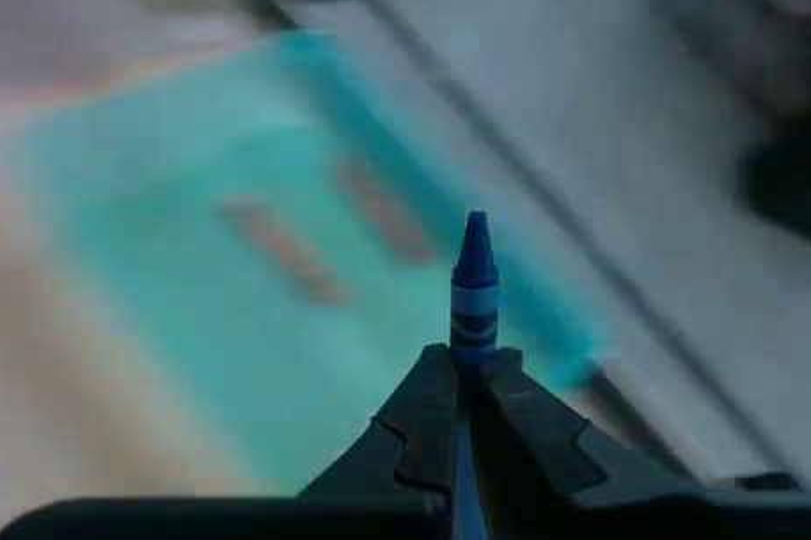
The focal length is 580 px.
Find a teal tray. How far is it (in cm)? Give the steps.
Location: (242, 127)
Edges: (135, 335), (381, 102)
Size in pixels = √((381 - 135)² + (335 - 102)²) = 339 px
Physical size ≈ 19.4 cm
Depth = focal length · physical size / size in pixels = 580 · 19.4 / 339 = 33.2 cm
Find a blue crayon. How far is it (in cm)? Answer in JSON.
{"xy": [476, 297], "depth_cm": 9.9}
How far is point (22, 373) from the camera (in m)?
0.258
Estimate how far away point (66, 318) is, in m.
0.276
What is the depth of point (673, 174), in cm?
204.6
